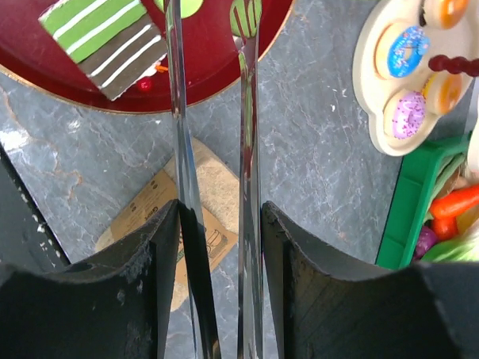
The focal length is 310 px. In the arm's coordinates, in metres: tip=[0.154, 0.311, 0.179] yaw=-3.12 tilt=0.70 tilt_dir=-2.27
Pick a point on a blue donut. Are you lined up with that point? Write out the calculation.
Blue donut: pixel (412, 41)
Spot straight below the gripper: (131, 129)
Offset right in the image ≈ 0.341 m
Offset up in the image ≈ 0.078 m
Image right, in the arm's axes = (cos(yaw), sin(yaw)) = (cos(-3.12), sin(-3.12)) = (-1.000, -0.022)
Image up, in the arm's axes = (-sin(yaw), cos(yaw)) = (0.022, -1.000)
Move = offset right × image right + offset up × image up = 0.341 × (-1.000, -0.022) + 0.078 × (0.022, -1.000) = (-0.339, -0.086) m
New position = tip + move = (0.154, 0.311) + (-0.339, -0.086) = (-0.185, 0.225) m
Length of the move = √((-0.339)² + (-0.086)²) = 0.350 m
Lined up (within 0.02 m)? 0.350 ≥ 0.02, so no
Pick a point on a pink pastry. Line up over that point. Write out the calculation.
Pink pastry: pixel (405, 108)
Spot straight below the gripper: (131, 129)
Offset right in the image ≈ 0.364 m
Offset up in the image ≈ -0.008 m (measured parallel to the ground, though from here the point appears above the landing spot)
Image right, in the arm's axes = (cos(yaw), sin(yaw)) = (cos(-3.12), sin(-3.12)) = (-1.000, -0.022)
Image up, in the arm's axes = (-sin(yaw), cos(yaw)) = (0.022, -1.000)
Move = offset right × image right + offset up × image up = 0.364 × (-1.000, -0.022) + (-0.008) × (0.022, -1.000) = (-0.364, 0.000) m
New position = tip + move = (0.154, 0.311) + (-0.364, 0.000) = (-0.210, 0.311) m
Length of the move = √((-0.364)² + 0.000²) = 0.364 m
Lined up before the move (within 0.02 m)? 0.364 ≥ 0.02, so no
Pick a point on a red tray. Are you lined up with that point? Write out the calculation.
Red tray: pixel (7, 5)
Spot straight below the gripper: (131, 129)
Offset right in the image ≈ -0.075 m
Offset up in the image ≈ 0.098 m
Image right, in the arm's axes = (cos(yaw), sin(yaw)) = (cos(-3.12), sin(-3.12)) = (-1.000, -0.022)
Image up, in the arm's axes = (-sin(yaw), cos(yaw)) = (0.022, -1.000)
Move = offset right × image right + offset up × image up = -0.075 × (-1.000, -0.022) + 0.098 × (0.022, -1.000) = (0.077, -0.096) m
New position = tip + move = (0.154, 0.311) + (0.077, -0.096) = (0.231, 0.215) m
Length of the move = √(0.077² + (-0.096)²) = 0.123 m
Lined up (within 0.02 m)? 0.123 ≥ 0.02, so no
